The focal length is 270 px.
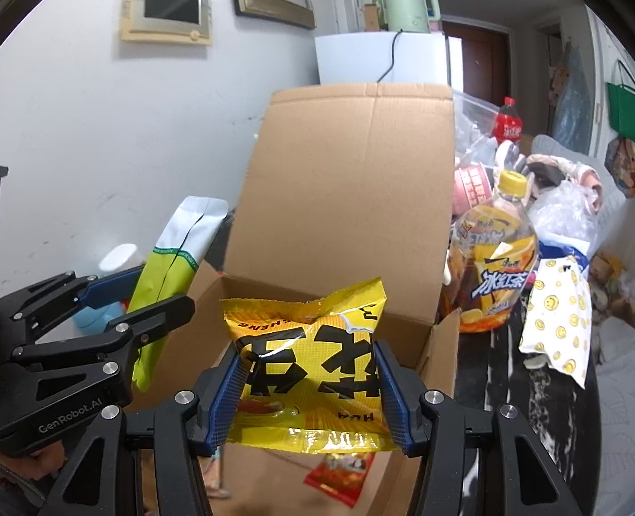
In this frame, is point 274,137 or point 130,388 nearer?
point 130,388

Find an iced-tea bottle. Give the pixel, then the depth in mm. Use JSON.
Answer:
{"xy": [495, 256], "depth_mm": 215}

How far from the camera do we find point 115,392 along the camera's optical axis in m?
0.070

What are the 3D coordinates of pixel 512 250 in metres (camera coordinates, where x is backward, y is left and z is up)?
(-0.207, -0.187, 0.011)

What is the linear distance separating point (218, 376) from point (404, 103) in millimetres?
292

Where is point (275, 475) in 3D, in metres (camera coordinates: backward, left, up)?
(-0.188, 0.038, -0.204)

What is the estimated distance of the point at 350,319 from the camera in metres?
0.104

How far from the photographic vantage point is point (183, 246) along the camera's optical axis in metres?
0.145

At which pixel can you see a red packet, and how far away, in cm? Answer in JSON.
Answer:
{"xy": [341, 473], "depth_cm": 17.1}

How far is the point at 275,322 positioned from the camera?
10.4 centimetres

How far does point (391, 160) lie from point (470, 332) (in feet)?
0.747

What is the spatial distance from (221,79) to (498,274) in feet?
2.213

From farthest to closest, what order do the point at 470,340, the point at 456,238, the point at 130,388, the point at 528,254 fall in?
the point at 470,340
the point at 456,238
the point at 528,254
the point at 130,388

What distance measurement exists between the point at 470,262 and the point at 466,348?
0.119 m

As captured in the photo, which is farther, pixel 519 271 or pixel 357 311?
pixel 519 271

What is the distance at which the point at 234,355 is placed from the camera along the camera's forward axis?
0.094 m

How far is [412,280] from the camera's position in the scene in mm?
222

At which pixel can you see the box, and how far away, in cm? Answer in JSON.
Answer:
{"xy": [350, 187], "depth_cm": 25.1}

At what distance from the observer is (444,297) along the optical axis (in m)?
0.294

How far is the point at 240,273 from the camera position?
0.936ft

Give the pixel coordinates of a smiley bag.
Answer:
[558,317]
